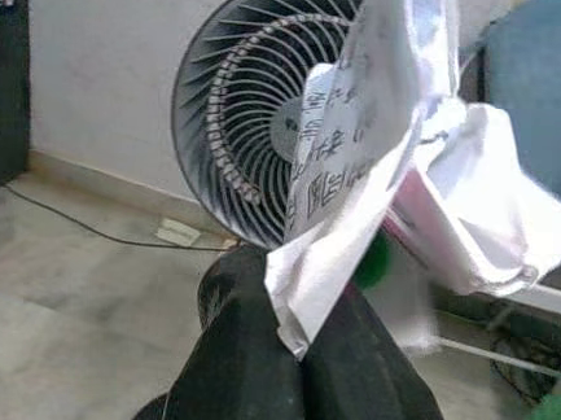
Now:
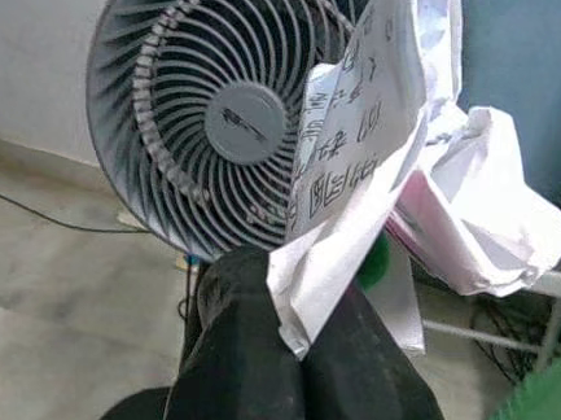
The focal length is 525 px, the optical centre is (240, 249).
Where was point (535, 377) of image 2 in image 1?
[553, 399]
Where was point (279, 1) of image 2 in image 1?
[337, 36]
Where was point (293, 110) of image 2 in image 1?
hidden
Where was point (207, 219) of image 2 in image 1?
[263, 213]
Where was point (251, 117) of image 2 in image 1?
hidden
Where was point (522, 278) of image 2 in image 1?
on the gripper
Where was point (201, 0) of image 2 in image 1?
[272, 32]
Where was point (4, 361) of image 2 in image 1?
[51, 355]
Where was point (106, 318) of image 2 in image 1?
[144, 323]
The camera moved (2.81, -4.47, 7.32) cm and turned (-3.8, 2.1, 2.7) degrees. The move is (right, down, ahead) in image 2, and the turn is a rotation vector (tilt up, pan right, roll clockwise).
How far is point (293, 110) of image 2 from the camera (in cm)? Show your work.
Same point in image 1: hidden, so can't triangulate
Depth ≈ 37.0 cm
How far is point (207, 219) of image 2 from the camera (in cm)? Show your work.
Same point in image 1: (263, 213)
Lens distortion: small
Without the rotation = (263, 213) rotated by (3.8, -2.1, -2.7) degrees = (241, 177)
Disparity in y = 177 - 219 = -42 px
Pixels from centre = 177 - 249 = -72 px
Depth = (focal length · move down - pixels from centre · move ahead) / disparity = (525 · (-4.47) - (-72) · 7.32) / (-42) = (-2346.75 - (-527.04)) / (-42) = -1819.71 / (-42) = 43.3 cm
